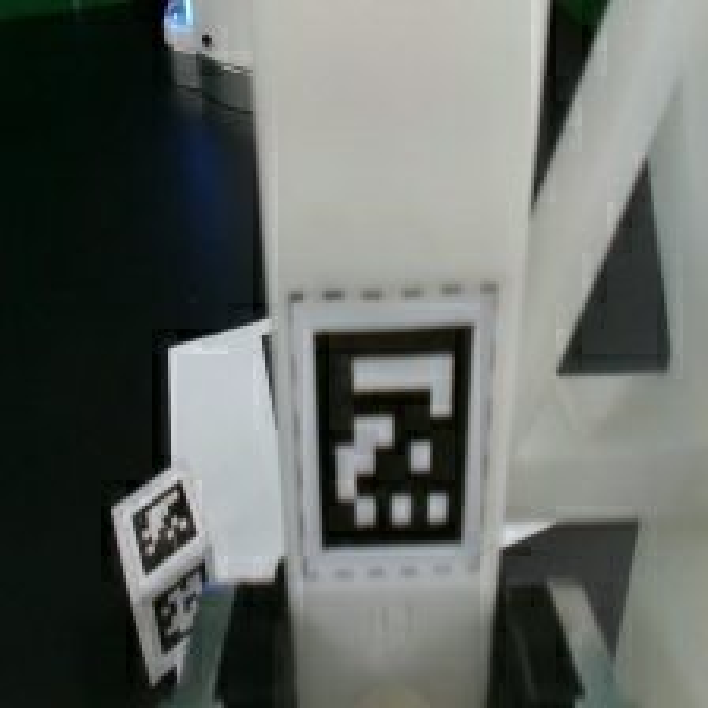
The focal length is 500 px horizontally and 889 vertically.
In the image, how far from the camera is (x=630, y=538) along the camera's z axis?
0.23 m

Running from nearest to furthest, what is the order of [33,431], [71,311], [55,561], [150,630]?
[150,630], [55,561], [33,431], [71,311]

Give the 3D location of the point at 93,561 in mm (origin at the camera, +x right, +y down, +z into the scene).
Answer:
(-117, 53, 222)

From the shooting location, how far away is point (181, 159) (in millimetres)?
395

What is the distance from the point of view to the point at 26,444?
0.25 metres

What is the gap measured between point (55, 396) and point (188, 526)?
0.12 m

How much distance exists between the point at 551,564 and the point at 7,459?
262 millimetres

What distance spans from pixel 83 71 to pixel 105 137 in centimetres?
9.3

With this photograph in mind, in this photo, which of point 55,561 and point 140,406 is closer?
point 55,561

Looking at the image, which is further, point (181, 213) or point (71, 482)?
point (181, 213)

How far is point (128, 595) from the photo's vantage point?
21.4 cm

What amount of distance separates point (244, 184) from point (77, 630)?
0.22 m

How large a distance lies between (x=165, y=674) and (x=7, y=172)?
301mm

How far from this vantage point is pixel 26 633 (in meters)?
0.20

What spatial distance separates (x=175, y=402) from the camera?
0.27 meters

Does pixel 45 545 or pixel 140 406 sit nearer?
pixel 45 545

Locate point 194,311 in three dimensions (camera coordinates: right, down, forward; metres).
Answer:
(-0.101, -0.013, 0.305)

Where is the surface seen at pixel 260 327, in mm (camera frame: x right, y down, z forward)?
(-59, -7, 299)

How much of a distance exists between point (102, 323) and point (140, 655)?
140mm

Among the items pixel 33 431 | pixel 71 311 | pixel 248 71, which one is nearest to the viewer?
pixel 33 431

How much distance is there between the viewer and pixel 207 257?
0.33 m

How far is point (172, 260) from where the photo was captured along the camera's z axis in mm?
330

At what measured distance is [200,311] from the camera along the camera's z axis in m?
0.30
